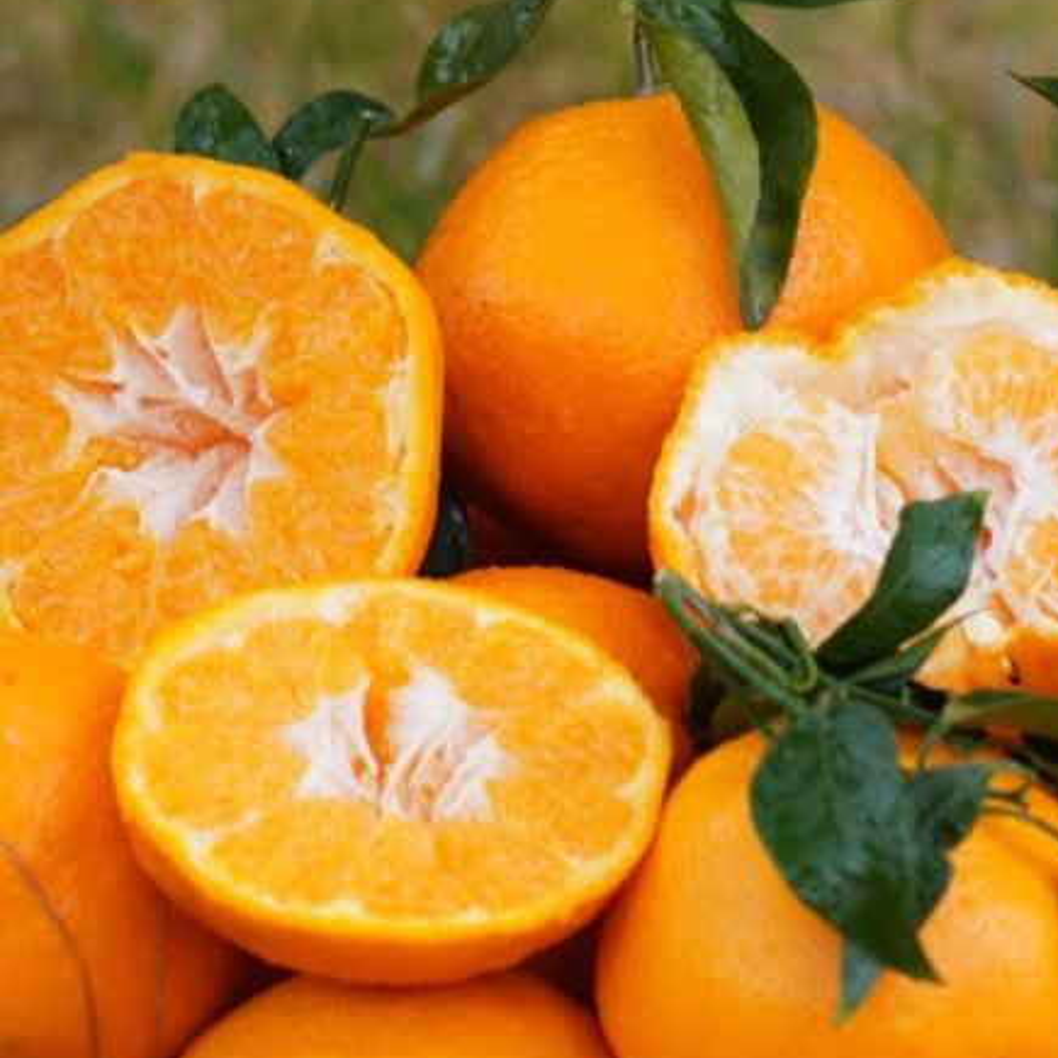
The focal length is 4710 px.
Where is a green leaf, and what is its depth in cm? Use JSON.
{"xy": [738, 132], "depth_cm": 75.3}
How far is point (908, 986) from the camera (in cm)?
65.9
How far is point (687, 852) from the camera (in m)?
0.674
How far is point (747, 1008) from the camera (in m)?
0.661
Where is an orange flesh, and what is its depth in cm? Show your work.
Location: (385, 769)
Edge pixels: (117, 757), (660, 781)
Span in pixels = √((660 - 117)² + (781 - 757)²) = 544 px
True span ≈ 7.9 cm
Distance from the camera = focal length × true span / span in pixels = 4710 × 7.9 / 544 = 68.4 cm
